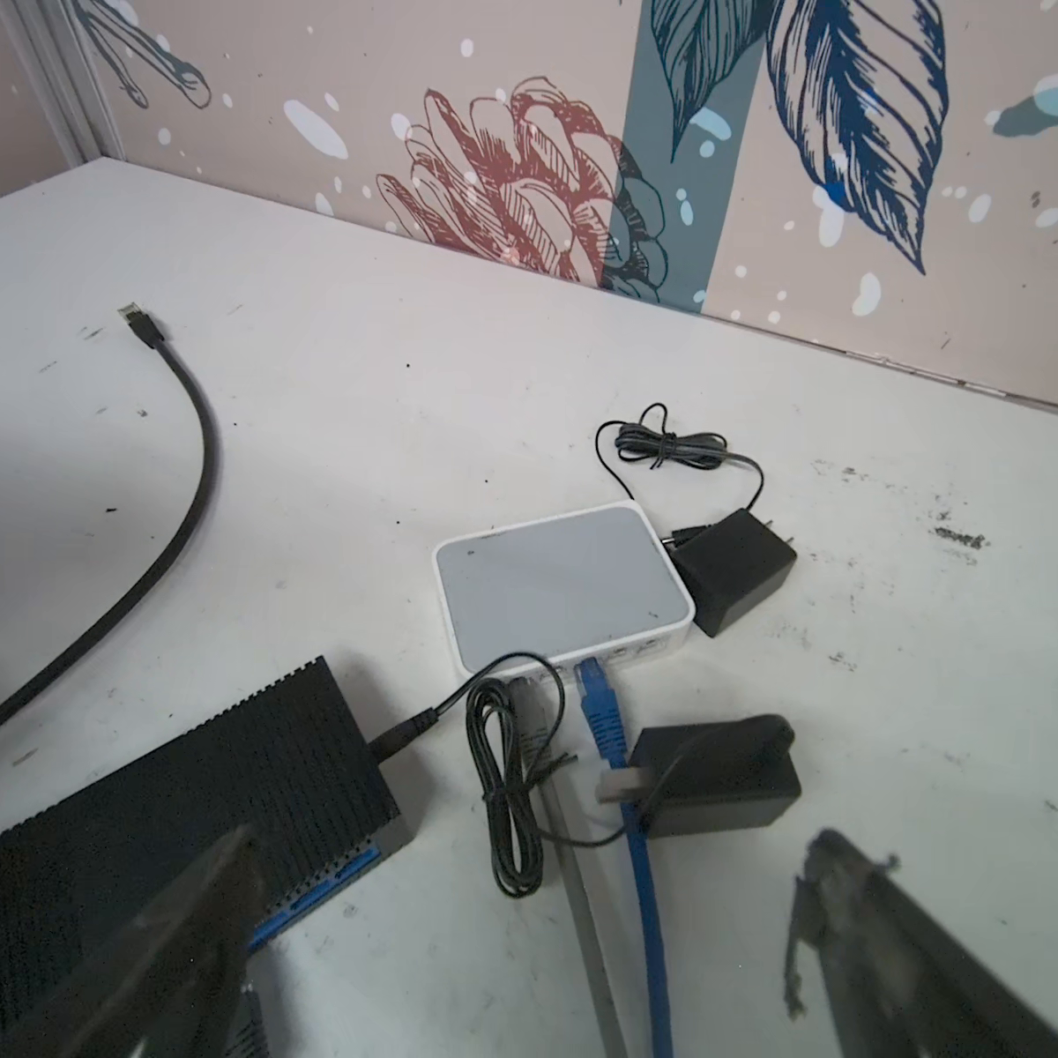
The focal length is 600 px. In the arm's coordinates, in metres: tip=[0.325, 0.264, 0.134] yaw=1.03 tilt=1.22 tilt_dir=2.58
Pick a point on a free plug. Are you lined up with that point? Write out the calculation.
Free plug: at (137, 319)
Spot straight below the gripper: (503, 985)
Gap right in the image ≈ -0.250 m
Gap up in the image ≈ 0.333 m
Image right, in the arm's axes = (cos(yaw), sin(yaw)) = (cos(1.03), sin(1.03)) = (0.515, 0.857)
Image up, in the arm's axes = (-sin(yaw), cos(yaw)) = (-0.857, 0.515)
Move = gap right * image right + gap up * image up = -0.250 * (0.515, 0.857) + 0.333 * (-0.857, 0.515) = (-0.414, -0.043) m
New position = tip + move = (0.325, 0.264) + (-0.414, -0.043) = (-0.089, 0.221) m
Distance to move = sqrt((-0.414)^2 + (-0.043)^2) = 0.416 m
Lined up (within 0.02 m)? 0.416 >= 0.02, so no
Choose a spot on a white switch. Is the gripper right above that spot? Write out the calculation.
White switch: at (560, 597)
Spot straight below the gripper: (503, 985)
Gap right in the image ≈ 0.021 m
Gap up in the image ≈ 0.122 m
Image right, in the arm's axes = (cos(yaw), sin(yaw)) = (cos(1.03), sin(1.03)) = (0.515, 0.857)
Image up, in the arm's axes = (-sin(yaw), cos(yaw)) = (-0.857, 0.515)
Move = gap right * image right + gap up * image up = 0.021 * (0.515, 0.857) + 0.122 * (-0.857, 0.515) = (-0.094, 0.081) m
New position = tip + move = (0.325, 0.264) + (-0.094, 0.081) = (0.231, 0.345) m
Distance to move = sqrt((-0.094)^2 + 0.081^2) = 0.124 m
Lined up (within 0.02 m)? 0.124 >= 0.02, so no
